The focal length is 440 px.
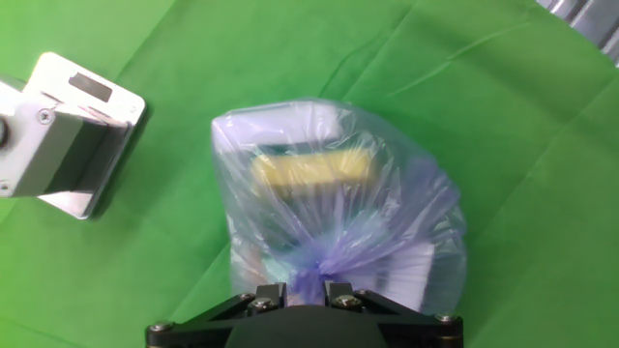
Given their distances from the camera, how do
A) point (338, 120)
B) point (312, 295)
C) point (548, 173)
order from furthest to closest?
point (548, 173) → point (338, 120) → point (312, 295)

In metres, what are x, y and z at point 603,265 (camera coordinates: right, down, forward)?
(0.274, 0.090, 0.412)

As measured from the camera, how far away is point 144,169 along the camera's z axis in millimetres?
413

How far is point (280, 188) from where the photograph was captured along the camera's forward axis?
31.9 centimetres

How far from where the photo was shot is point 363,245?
0.311m

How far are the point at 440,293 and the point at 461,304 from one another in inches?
3.27

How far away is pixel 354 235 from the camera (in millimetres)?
312

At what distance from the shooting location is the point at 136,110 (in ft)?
1.331

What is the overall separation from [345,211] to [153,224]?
0.201m

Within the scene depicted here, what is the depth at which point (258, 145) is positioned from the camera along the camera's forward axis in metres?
0.328

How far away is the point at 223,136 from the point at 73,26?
0.679 ft

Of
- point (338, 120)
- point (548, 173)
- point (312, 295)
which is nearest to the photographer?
point (312, 295)

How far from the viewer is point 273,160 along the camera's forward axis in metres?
0.324

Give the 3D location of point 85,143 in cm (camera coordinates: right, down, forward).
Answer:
(-19.3, -2.3, 37.4)

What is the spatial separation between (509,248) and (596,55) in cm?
19.7

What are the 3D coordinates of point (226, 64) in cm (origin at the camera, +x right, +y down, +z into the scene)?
(-8.1, -10.0, 41.4)

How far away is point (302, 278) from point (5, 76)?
30.2 cm

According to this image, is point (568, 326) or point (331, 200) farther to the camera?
point (568, 326)

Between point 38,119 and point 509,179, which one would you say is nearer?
point 38,119

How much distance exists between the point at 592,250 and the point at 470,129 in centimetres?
16.2

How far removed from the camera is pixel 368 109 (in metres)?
0.412

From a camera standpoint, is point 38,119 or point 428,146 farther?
point 428,146

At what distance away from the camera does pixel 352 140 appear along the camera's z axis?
30.7 cm
